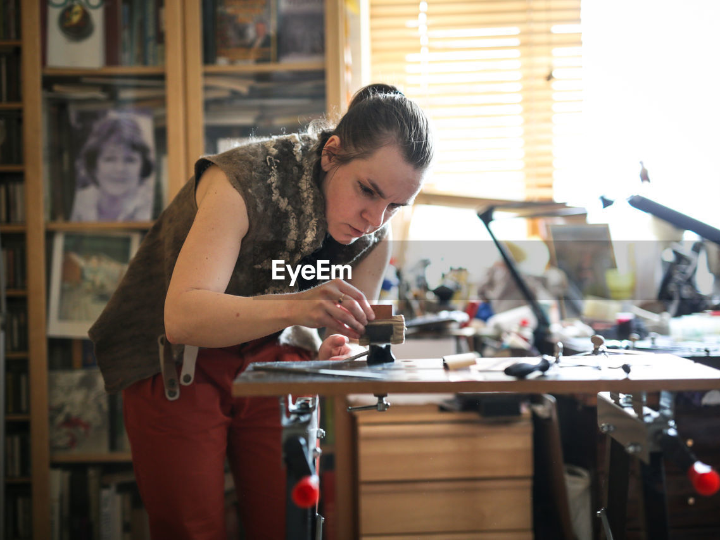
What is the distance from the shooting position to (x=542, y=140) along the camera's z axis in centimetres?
213

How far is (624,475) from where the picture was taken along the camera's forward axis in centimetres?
89

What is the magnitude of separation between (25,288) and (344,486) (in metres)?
1.12

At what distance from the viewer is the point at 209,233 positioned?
2.79 feet

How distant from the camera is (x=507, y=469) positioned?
1.46 meters

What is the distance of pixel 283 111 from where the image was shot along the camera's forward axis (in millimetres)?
1800

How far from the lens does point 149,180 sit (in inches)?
68.9

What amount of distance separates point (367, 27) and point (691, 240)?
4.47ft

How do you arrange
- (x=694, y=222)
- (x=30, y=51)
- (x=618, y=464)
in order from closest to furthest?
1. (x=618, y=464)
2. (x=694, y=222)
3. (x=30, y=51)

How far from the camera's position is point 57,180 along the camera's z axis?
1746 mm

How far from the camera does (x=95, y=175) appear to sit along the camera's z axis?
5.74ft

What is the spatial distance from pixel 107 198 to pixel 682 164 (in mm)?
1867

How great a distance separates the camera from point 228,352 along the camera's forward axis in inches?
42.8

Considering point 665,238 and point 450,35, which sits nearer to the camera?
point 665,238

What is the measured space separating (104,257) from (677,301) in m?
1.69

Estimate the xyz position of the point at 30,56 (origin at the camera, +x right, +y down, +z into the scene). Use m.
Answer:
(-0.96, -0.63, 1.68)

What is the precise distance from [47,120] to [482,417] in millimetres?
1536

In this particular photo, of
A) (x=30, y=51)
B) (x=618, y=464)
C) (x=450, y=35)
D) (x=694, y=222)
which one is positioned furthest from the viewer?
(x=450, y=35)

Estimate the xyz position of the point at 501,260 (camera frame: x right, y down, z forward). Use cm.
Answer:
(52, -4, 209)

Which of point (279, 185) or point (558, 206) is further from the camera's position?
point (558, 206)

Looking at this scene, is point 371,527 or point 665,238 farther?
point 665,238

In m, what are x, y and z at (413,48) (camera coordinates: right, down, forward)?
(0.20, -0.84, 2.15)

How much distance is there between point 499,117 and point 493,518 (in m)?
1.42
